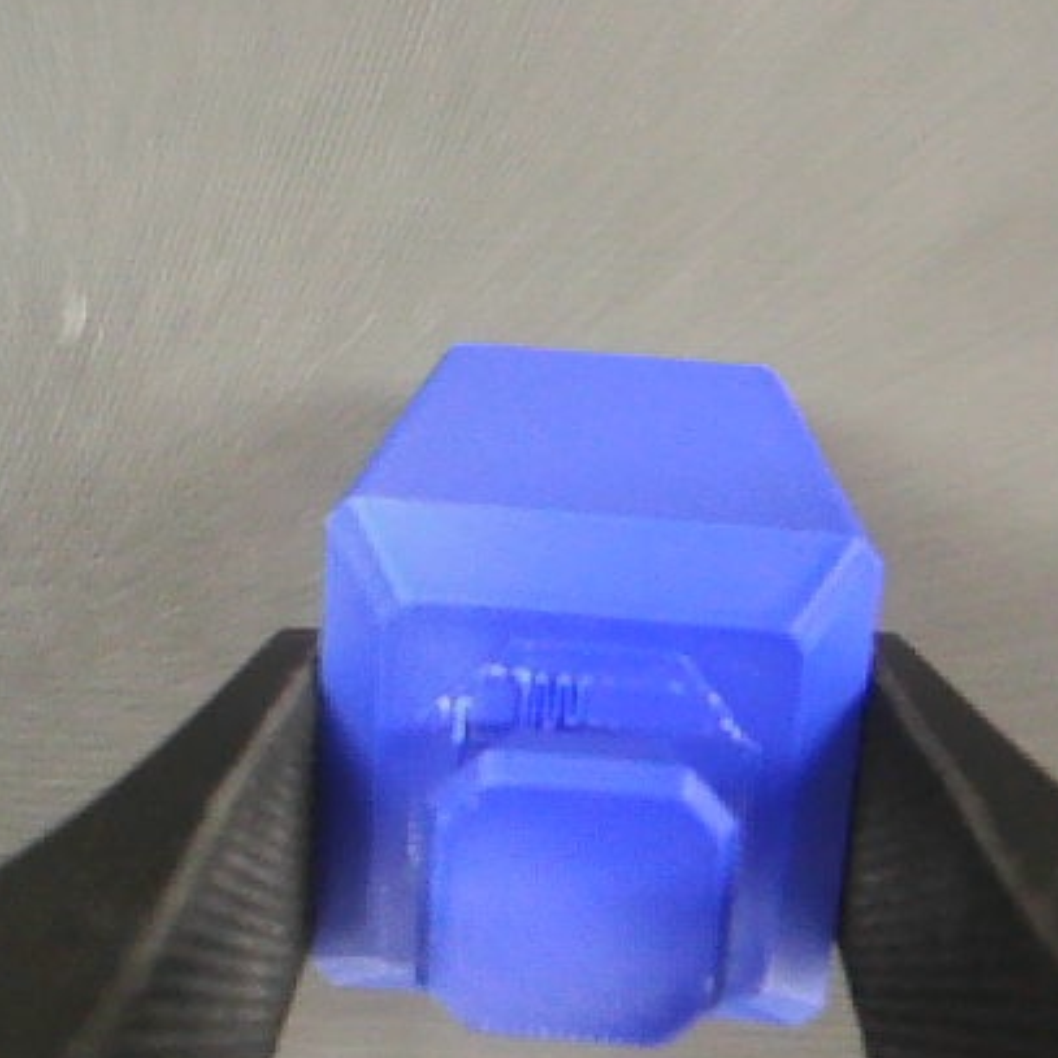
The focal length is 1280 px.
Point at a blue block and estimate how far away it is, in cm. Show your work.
Location: (606, 570)
Opposite edges: (324, 675), (857, 718)
Apparent size = √((857 - 324)² + (718 - 675)²) = 535 px
Physical size ≈ 4.5 cm
Distance from the camera = focal length × physical size / apparent size = 1280 × 4.5 / 535 = 10.8 cm
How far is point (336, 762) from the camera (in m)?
0.109
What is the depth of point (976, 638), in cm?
24.4
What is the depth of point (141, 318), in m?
0.234
